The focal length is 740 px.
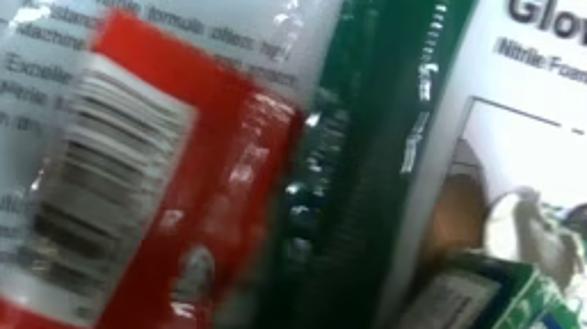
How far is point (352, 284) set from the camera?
0.112m

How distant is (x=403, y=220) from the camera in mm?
114

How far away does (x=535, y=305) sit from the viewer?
94 millimetres

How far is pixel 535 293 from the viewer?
0.094m
